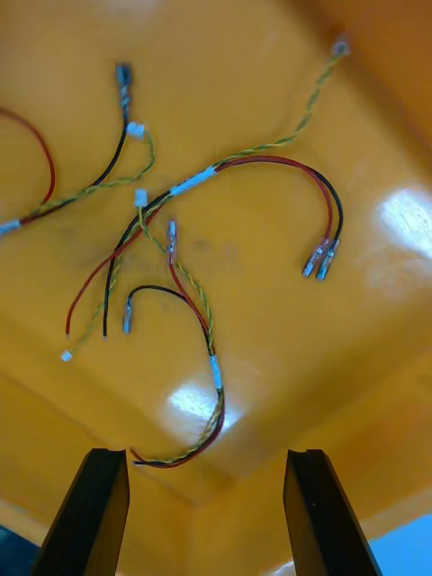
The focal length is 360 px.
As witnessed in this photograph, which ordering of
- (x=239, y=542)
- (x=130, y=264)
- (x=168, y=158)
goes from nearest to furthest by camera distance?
(x=168, y=158), (x=130, y=264), (x=239, y=542)

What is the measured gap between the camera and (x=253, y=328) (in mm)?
205

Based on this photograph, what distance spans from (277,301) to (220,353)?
0.047 metres

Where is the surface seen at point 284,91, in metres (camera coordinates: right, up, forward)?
(0.034, 0.087, 0.156)

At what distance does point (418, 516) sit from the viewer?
16.4 centimetres

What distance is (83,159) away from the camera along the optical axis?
174mm

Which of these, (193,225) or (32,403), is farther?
(32,403)

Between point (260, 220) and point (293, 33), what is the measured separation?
8.0cm

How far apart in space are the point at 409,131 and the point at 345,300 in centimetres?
8.6

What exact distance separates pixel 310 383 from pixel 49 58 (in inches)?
8.60

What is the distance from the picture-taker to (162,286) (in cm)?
19.9

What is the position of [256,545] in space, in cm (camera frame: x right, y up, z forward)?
(2.8, -15.1, 20.5)

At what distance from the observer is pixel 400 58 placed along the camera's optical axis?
0.146 m

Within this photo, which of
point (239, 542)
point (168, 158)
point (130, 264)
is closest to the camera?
point (168, 158)

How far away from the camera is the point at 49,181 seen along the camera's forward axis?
179 mm

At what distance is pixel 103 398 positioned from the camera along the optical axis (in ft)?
0.769

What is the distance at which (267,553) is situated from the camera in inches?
7.74

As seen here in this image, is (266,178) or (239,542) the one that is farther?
(239,542)

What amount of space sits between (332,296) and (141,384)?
0.129 m

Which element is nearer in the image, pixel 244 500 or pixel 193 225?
pixel 193 225

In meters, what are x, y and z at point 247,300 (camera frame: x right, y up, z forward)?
(0.021, -0.007, 0.198)

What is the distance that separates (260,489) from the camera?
0.767 ft

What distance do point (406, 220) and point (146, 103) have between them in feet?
0.450
